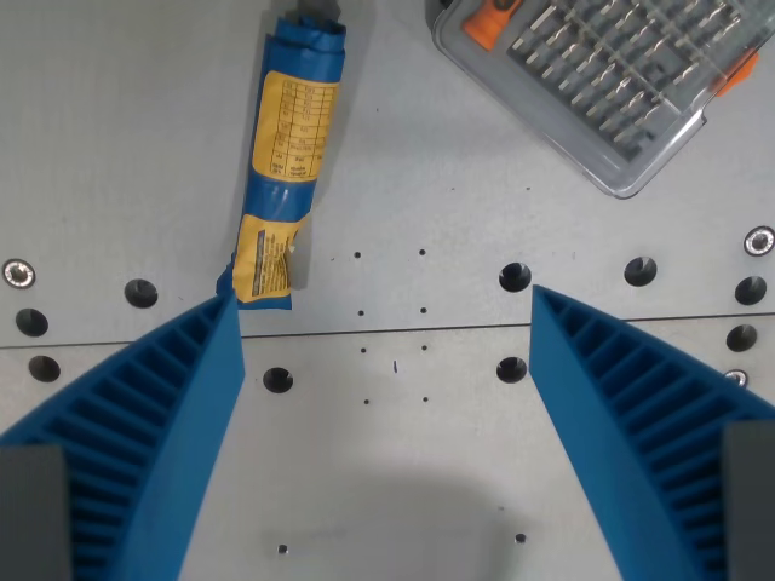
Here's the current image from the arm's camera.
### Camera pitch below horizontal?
64°

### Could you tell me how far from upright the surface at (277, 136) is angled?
66°

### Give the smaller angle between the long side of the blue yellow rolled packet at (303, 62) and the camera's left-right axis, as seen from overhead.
76°

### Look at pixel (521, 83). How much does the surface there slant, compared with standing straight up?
74°

